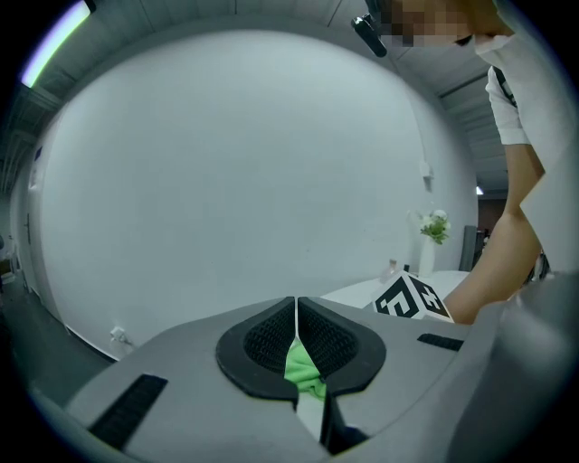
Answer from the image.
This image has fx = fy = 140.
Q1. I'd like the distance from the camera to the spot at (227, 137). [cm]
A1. 38.3 cm

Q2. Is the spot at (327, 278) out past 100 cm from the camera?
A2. No

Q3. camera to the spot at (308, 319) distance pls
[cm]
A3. 8.8 cm

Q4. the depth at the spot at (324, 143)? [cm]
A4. 45.7 cm

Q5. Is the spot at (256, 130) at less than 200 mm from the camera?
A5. No

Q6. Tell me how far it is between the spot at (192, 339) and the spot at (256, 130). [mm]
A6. 541 mm

